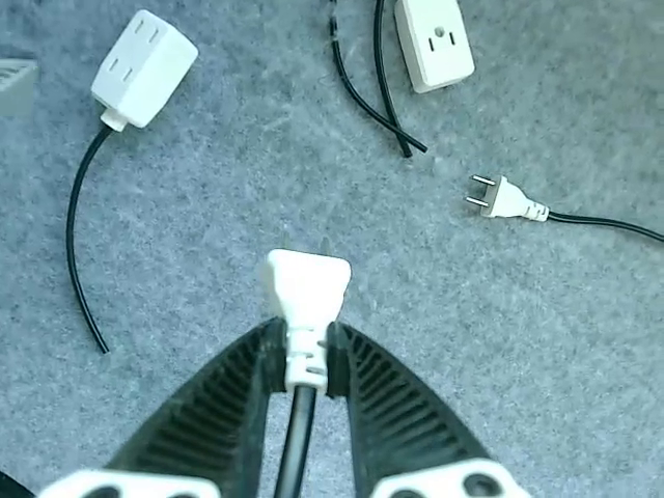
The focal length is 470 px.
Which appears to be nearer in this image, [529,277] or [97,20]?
[97,20]

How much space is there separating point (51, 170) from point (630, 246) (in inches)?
13.13

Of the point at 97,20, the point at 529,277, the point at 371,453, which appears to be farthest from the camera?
the point at 529,277

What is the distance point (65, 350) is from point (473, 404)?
0.776 ft

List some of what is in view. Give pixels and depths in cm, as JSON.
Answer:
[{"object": "loose plug", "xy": [505, 198], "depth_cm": 26.3}, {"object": "white plug", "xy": [306, 285], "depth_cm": 13.3}]

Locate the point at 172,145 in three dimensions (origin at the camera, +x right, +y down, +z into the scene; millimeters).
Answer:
(-89, -55, 247)

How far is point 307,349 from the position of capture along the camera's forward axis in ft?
0.399

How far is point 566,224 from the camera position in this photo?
283 mm

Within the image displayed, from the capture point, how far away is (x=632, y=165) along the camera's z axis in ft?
0.935

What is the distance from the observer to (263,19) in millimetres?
246

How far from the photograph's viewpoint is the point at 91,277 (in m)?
0.250

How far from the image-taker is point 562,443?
30.1cm

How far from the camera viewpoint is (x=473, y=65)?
0.264 meters

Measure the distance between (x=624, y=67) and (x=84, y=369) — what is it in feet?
1.160

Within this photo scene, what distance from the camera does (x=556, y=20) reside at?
0.881 ft

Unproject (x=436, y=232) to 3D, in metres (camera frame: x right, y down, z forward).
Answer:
(0.055, -0.010, 0.272)

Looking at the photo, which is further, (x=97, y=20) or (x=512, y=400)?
(x=512, y=400)

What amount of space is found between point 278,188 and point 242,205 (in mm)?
22
